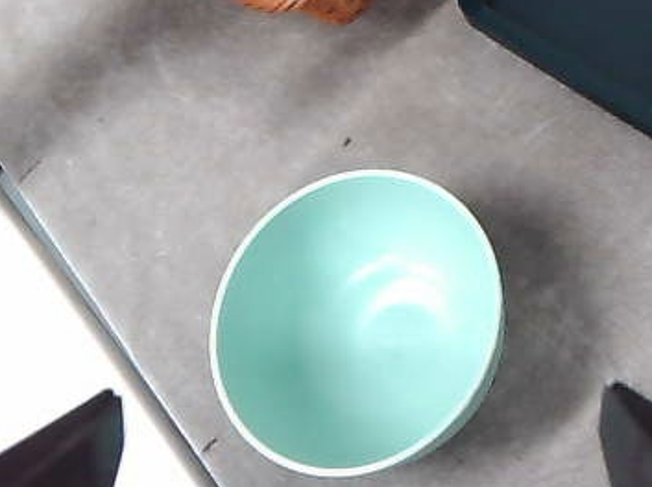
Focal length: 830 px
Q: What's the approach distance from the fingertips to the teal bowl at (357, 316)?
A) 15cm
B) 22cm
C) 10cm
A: B
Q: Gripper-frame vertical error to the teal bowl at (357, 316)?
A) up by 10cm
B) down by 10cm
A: B
